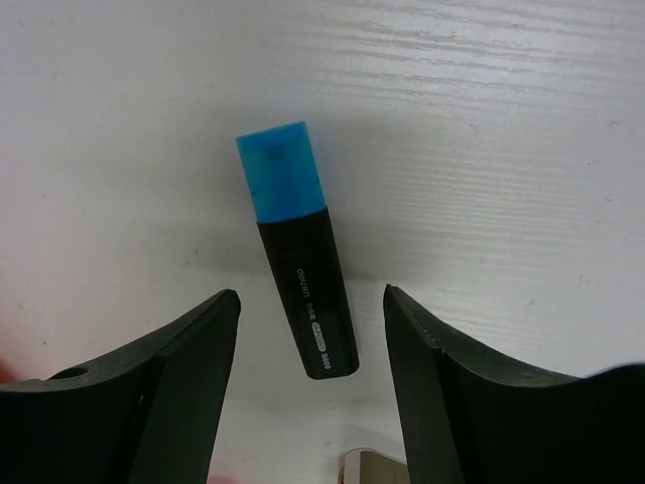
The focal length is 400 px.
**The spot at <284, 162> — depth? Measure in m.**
0.140m

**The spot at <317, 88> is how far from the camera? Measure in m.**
0.145m

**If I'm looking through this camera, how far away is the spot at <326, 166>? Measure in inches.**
6.1in

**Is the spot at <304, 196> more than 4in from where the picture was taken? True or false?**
true

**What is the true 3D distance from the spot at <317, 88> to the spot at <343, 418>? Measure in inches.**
5.9in

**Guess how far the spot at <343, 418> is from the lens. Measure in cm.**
19.1cm

